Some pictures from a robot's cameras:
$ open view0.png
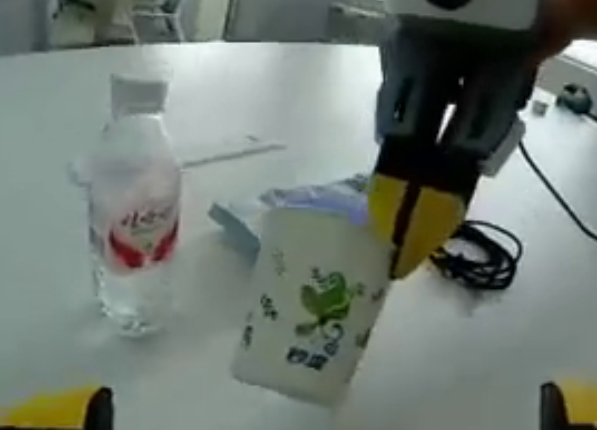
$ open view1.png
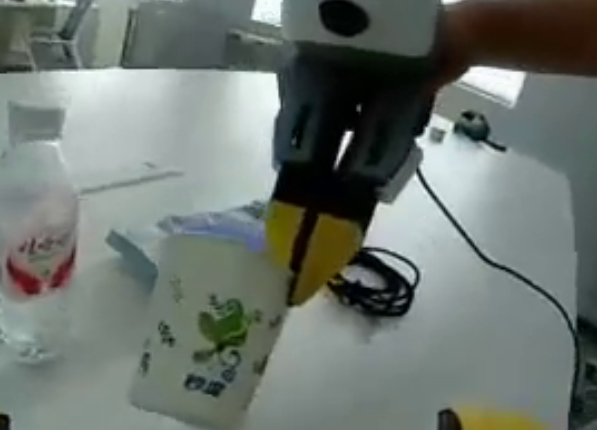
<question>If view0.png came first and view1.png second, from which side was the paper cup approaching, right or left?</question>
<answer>Right.</answer>
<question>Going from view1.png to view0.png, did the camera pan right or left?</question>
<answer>Left.</answer>
